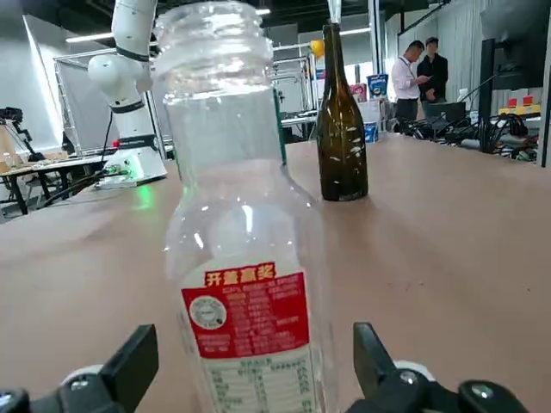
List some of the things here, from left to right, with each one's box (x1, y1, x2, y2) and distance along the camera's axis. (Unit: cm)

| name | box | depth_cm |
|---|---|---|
| clear glass bottle | [155, 2, 337, 413] | 10.8 |
| brown glass bottle | [317, 23, 368, 201] | 56.4 |
| blue snack bag | [367, 74, 388, 99] | 136.8 |
| black monitor | [425, 102, 467, 123] | 138.1 |
| black monitor | [481, 0, 551, 89] | 107.0 |

